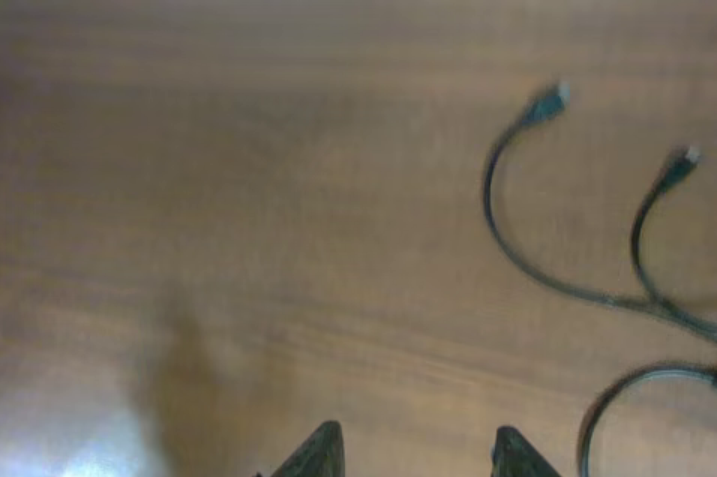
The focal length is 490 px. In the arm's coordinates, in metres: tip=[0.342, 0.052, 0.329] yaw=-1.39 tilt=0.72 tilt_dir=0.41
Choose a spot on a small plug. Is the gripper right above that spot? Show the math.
Small plug: at (551, 99)
Going straight down, the gripper lands at: (499, 413)
Gap right in the image ≈ 0.059 m
Gap up in the image ≈ 0.282 m
Image right, in the arm's axes = (cos(yaw), sin(yaw)) = (cos(-1.39), sin(-1.39)) = (0.180, -0.984)
Image up, in the arm's axes = (-sin(yaw), cos(yaw)) = (0.984, 0.180)
Move = gap right × image right + gap up × image up = 0.059 × (0.180, -0.984) + 0.282 × (0.984, 0.180) = (0.288, -0.007) m
Target = tip + move = (0.342, 0.052) + (0.288, -0.007) = (0.630, 0.045) m
Length of the move = √(0.288² + (-0.007)²) = 0.288 m
Lined up (within 0.02 m)? 0.288 ≥ 0.02, so no
